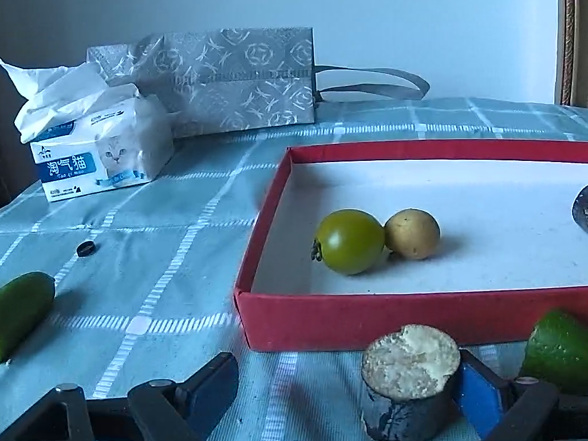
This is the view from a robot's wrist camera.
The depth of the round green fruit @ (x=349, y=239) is 22 centimeters.
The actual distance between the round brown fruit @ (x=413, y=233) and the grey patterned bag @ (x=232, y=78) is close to 35 centimeters.
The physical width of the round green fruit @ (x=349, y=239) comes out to 4 centimeters.
